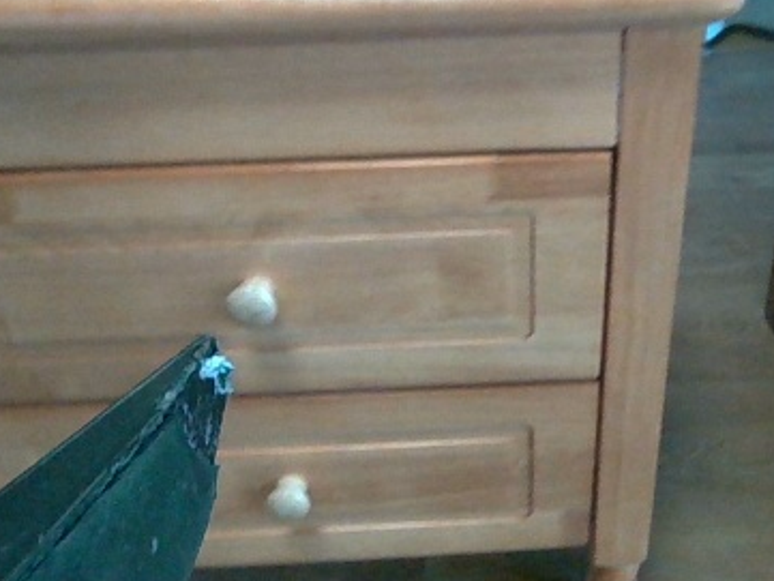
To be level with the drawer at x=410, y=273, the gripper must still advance 0.282 m.
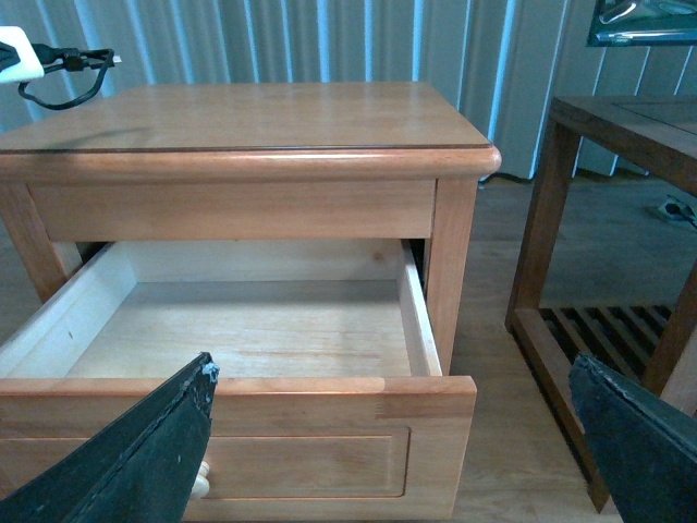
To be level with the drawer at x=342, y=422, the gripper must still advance 0.112 m.
